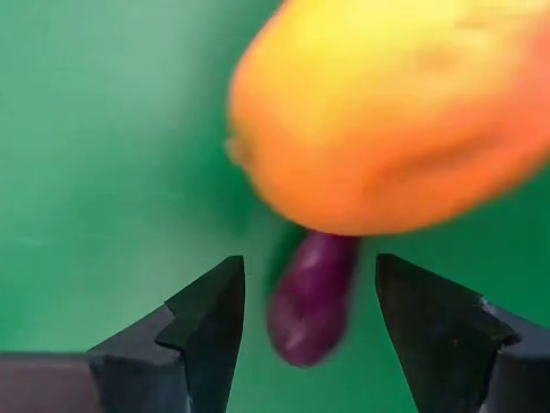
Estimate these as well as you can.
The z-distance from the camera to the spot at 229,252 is 130 mm.
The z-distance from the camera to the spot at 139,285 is 132 mm.
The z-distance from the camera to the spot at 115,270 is 128 mm.
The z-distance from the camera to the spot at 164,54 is 105 mm.
